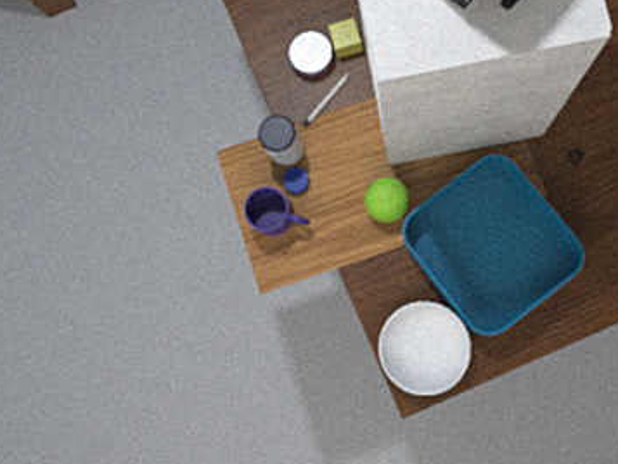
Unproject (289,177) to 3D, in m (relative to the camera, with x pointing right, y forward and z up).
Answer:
(-0.034, 1.486, 0.100)

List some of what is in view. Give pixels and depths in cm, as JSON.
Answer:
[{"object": "bin", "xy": [492, 244], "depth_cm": 144.4}, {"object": "can", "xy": [281, 139], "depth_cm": 139.2}]

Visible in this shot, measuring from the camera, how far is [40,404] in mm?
2419

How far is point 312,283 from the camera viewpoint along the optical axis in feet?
7.749

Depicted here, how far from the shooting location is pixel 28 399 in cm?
242.5

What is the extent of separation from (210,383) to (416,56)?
62.48 inches

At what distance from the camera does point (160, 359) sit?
239.1 cm

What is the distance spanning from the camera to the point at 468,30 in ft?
3.183

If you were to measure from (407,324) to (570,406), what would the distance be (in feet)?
3.320

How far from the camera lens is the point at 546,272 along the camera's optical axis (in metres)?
1.427

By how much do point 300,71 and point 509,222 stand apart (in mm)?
475

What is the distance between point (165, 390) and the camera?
2.379m

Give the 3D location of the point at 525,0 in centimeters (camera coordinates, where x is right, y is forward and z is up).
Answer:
(26.6, 96.6, 28.4)

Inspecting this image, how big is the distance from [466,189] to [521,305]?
8.98 inches

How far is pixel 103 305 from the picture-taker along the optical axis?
2.431 metres
